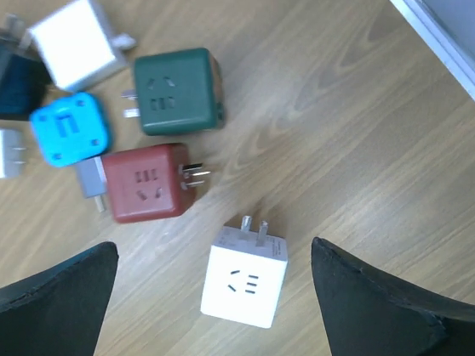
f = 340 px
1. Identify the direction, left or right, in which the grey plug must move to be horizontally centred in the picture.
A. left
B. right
B.
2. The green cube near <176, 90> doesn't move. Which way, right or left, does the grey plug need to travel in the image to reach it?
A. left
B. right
B.
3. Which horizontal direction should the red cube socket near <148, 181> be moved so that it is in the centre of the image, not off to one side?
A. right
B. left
A.
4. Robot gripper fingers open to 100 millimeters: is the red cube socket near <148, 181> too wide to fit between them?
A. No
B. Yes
A.
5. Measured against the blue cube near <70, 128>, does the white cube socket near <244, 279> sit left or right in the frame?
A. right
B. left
A.
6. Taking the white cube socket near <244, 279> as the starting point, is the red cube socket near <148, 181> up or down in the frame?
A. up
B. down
A.
